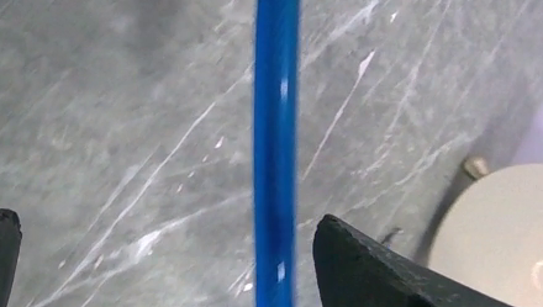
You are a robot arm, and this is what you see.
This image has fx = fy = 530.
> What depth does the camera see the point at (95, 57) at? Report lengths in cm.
18.6 cm
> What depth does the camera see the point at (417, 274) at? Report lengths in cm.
10.5 cm
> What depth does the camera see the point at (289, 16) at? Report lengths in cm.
14.7 cm
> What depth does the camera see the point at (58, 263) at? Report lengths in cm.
20.9 cm
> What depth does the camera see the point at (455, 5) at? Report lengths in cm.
44.3 cm
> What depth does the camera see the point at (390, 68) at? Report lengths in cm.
39.4 cm
